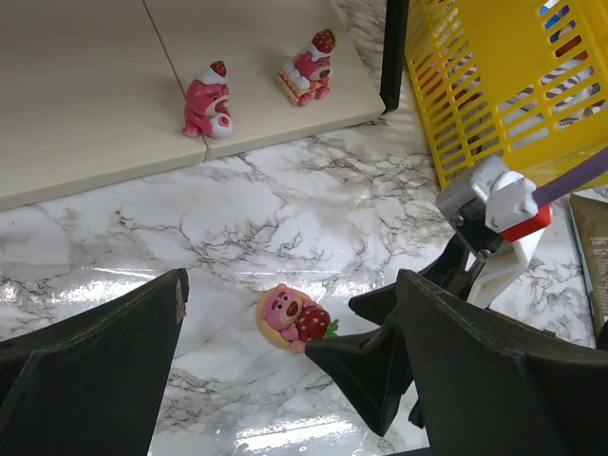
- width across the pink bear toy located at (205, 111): 3 cm.
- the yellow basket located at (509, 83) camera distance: 37 cm.
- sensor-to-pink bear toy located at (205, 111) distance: 31 cm.
